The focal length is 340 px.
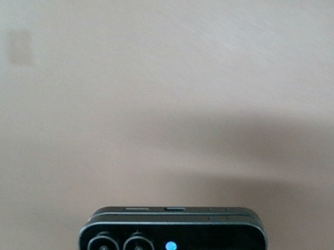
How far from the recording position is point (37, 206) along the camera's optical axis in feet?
1.115

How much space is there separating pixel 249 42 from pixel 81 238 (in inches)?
7.91

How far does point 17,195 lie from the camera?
0.344 meters

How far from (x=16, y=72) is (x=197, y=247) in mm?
266

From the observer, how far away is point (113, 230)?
12.6 cm

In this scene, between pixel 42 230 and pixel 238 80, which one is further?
pixel 42 230

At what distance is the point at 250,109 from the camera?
274 mm

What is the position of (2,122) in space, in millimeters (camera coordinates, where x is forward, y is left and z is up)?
(337, 153, 2)

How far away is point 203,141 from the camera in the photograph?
288mm

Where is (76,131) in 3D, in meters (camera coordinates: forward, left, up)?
(0.318, 0.081, -0.006)

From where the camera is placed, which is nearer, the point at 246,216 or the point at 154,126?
the point at 246,216

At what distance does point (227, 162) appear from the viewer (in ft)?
0.933

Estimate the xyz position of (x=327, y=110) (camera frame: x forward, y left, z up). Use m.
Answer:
(0.258, -0.125, 0.011)

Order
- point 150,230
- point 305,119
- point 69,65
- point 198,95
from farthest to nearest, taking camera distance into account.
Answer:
point 69,65
point 198,95
point 305,119
point 150,230

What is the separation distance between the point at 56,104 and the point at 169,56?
113 mm

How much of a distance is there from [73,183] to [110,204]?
0.136 feet

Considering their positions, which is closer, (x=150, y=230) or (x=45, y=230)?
(x=150, y=230)

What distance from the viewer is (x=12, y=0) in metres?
0.318

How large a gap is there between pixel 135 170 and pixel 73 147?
63 millimetres

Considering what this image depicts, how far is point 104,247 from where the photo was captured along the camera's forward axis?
126 millimetres

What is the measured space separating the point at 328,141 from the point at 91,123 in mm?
202

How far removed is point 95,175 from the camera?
319mm

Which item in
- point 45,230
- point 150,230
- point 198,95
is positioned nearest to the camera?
point 150,230
